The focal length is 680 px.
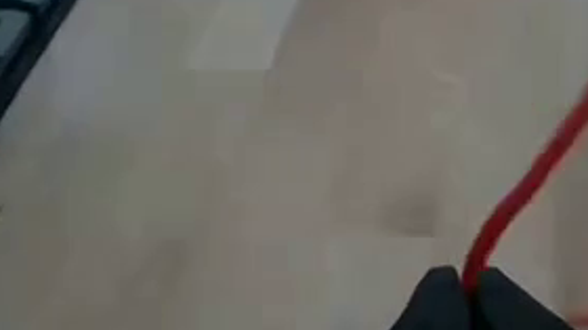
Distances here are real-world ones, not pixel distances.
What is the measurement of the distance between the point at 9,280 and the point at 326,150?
0.129m

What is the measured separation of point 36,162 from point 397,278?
0.544 feet

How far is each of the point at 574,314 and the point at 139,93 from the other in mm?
209

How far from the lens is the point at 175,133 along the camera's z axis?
30.1 cm

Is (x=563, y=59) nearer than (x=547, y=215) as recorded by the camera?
No

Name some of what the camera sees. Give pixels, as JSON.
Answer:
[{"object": "red cord", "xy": [486, 246]}]

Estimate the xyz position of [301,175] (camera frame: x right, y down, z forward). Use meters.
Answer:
(0.004, 0.004, 0.272)

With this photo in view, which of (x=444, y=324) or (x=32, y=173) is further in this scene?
(x=32, y=173)

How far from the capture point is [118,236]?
0.901 feet

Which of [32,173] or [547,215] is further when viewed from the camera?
[32,173]

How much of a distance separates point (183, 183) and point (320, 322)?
0.086 meters

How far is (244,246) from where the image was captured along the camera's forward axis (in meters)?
0.258

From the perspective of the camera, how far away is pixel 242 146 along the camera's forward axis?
288 mm

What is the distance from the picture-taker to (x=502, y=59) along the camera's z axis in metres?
0.284

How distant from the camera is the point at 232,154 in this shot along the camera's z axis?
0.287m

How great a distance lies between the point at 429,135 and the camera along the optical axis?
0.882 ft

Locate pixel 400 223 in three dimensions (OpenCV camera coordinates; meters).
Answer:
(0.039, 0.022, 0.248)

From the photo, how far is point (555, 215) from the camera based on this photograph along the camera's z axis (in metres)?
0.234
